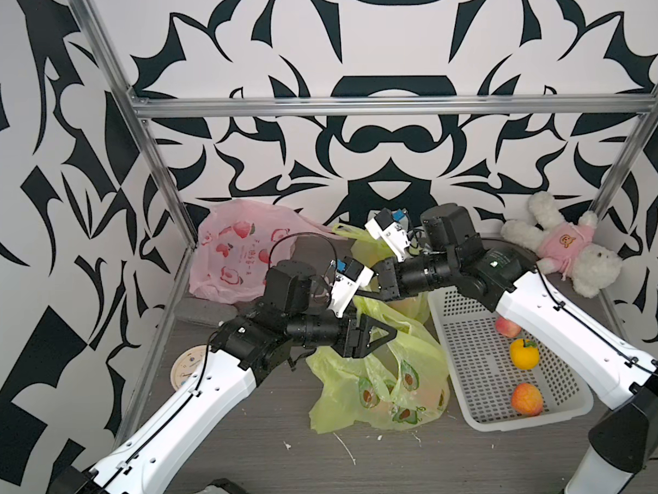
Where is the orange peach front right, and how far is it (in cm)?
(526, 399), 84.9 cm
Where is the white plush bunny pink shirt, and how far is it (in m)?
(570, 249), 1.096 m
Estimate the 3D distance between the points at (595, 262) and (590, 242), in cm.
8.1
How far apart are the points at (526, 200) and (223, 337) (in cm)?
96.0
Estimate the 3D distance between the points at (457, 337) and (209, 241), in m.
0.68
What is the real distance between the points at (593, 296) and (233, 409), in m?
0.95
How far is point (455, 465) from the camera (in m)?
0.83
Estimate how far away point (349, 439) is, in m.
0.86
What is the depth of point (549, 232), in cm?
113.7
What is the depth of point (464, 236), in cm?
57.6
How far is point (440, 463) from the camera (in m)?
0.84
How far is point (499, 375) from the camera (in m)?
0.95
